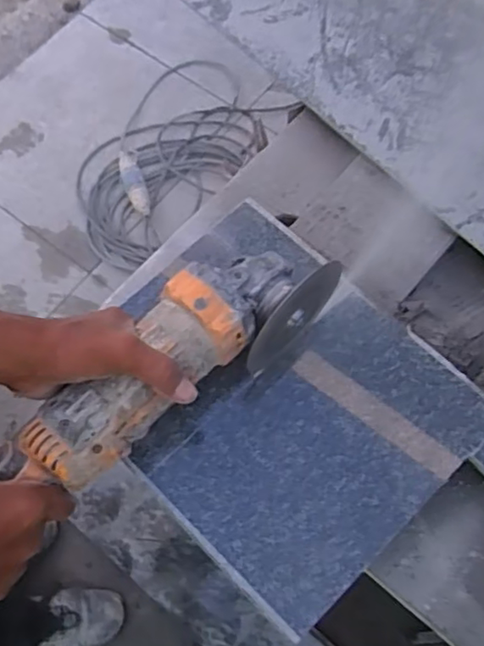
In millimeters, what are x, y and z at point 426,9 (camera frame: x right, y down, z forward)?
(202, -342, 704)

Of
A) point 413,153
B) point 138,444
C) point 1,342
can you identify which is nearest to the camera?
point 1,342

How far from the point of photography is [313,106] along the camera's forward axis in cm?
65.3

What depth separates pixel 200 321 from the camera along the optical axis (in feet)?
1.471

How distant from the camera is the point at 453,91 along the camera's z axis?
661mm

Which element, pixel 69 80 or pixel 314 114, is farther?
pixel 69 80

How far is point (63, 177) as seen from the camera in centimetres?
154.4

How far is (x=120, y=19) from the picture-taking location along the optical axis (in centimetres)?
178.7

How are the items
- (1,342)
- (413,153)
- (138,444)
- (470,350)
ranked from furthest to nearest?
1. (413,153)
2. (470,350)
3. (138,444)
4. (1,342)

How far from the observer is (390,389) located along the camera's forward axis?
51.8 centimetres

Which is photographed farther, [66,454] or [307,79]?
[307,79]

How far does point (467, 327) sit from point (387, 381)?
113mm

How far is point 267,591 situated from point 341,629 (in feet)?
2.569

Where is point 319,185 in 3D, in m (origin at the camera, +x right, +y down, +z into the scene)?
(0.078, -0.139, 0.637)

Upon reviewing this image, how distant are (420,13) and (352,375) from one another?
0.433 meters

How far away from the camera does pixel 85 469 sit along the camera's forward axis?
0.417m

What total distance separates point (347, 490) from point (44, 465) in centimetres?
23.4

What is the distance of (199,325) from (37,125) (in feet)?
4.533

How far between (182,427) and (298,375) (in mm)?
108

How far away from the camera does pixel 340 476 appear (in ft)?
1.594

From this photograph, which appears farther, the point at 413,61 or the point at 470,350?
the point at 413,61

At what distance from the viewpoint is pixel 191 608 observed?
1.107 metres

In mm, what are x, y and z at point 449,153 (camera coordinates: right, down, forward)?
(204, -166, 624)
